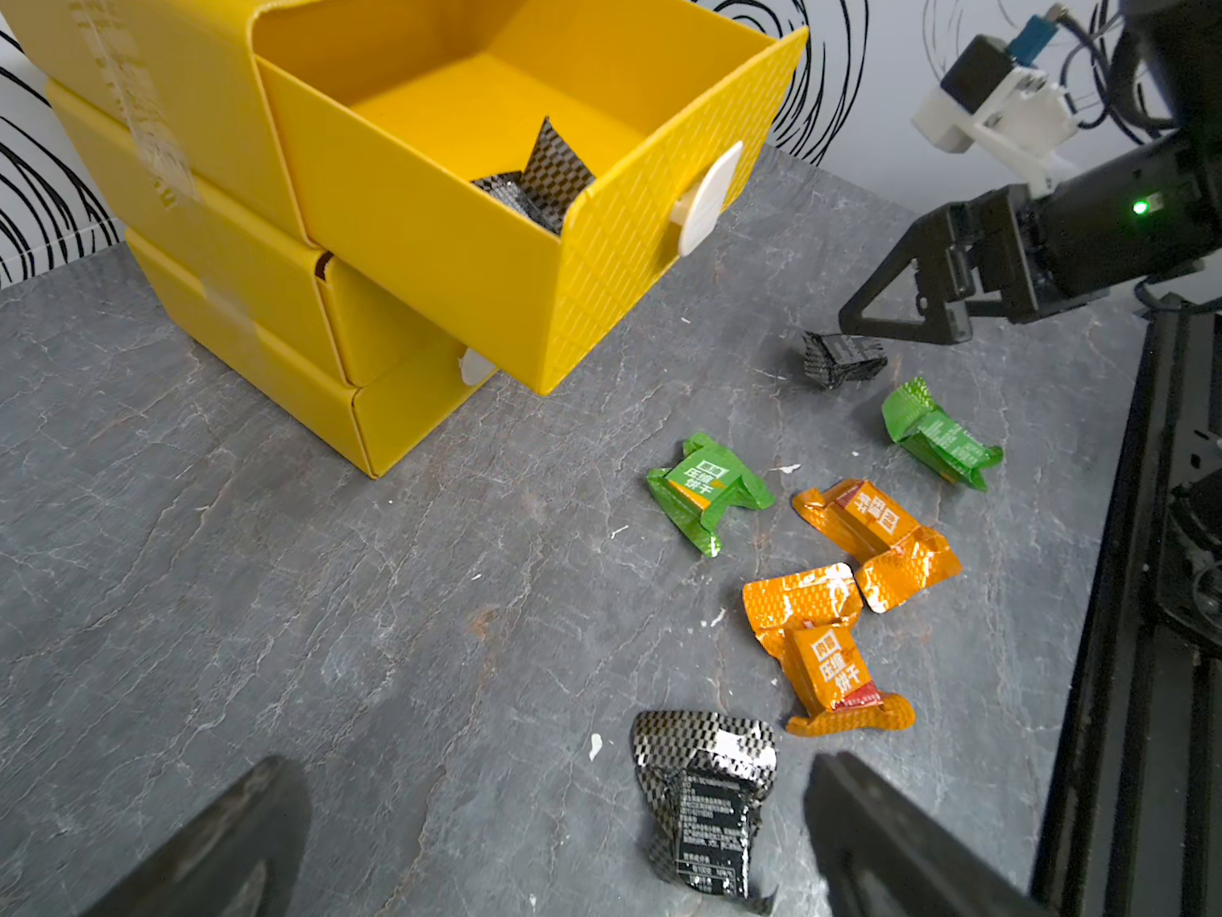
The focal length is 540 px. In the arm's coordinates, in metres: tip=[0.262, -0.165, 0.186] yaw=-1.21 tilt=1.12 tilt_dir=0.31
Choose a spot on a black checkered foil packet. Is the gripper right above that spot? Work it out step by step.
Black checkered foil packet: pixel (706, 761)
Where the gripper would land: (515, 856)
Offset right in the picture ~ 0.089 m
Offset up in the picture ~ 0.035 m
Picture right, in the arm's axes = (cos(yaw), sin(yaw)) = (cos(-1.21), sin(-1.21)) = (0.353, -0.936)
Picture up, in the arm's axes = (-sin(yaw), cos(yaw)) = (0.936, 0.353)
Move = offset right * picture right + offset up * picture up = 0.089 * (0.353, -0.936) + 0.035 * (0.936, 0.353) = (0.064, -0.071) m
Goal = tip + move = (0.262, -0.165) + (0.064, -0.071) = (0.326, -0.236) m
Distance to move = sqrt(0.064**2 + (-0.071)**2) = 0.096 m
Lined up (within 0.02 m)? 0.096 >= 0.02, so no
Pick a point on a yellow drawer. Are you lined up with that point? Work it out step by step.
Yellow drawer: pixel (379, 419)
Where the gripper would land: (515, 856)
Offset right in the picture ~ -0.086 m
Offset up in the picture ~ 0.186 m
Picture right, in the arm's axes = (cos(yaw), sin(yaw)) = (cos(-1.21), sin(-1.21)) = (0.353, -0.936)
Picture up, in the arm's axes = (-sin(yaw), cos(yaw)) = (0.936, 0.353)
Move = offset right * picture right + offset up * picture up = -0.086 * (0.353, -0.936) + 0.186 * (0.936, 0.353) = (0.144, 0.146) m
Goal = tip + move = (0.262, -0.165) + (0.144, 0.146) = (0.406, -0.019) m
Distance to move = sqrt(0.144**2 + 0.146**2) = 0.205 m
Lined up (within 0.02 m)? 0.205 >= 0.02, so no
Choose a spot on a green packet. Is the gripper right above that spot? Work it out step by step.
Green packet: pixel (921, 426)
Where the gripper would land: (515, 856)
Offset right in the picture ~ 0.282 m
Offset up in the picture ~ 0.239 m
Picture right, in the arm's axes = (cos(yaw), sin(yaw)) = (cos(-1.21), sin(-1.21)) = (0.353, -0.936)
Picture up, in the arm's axes = (-sin(yaw), cos(yaw)) = (0.936, 0.353)
Move = offset right * picture right + offset up * picture up = 0.282 * (0.353, -0.936) + 0.239 * (0.936, 0.353) = (0.323, -0.180) m
Goal = tip + move = (0.262, -0.165) + (0.323, -0.180) = (0.585, -0.345) m
Distance to move = sqrt(0.323**2 + (-0.180)**2) = 0.370 m
Lined up (within 0.02 m)? 0.370 >= 0.02, so no
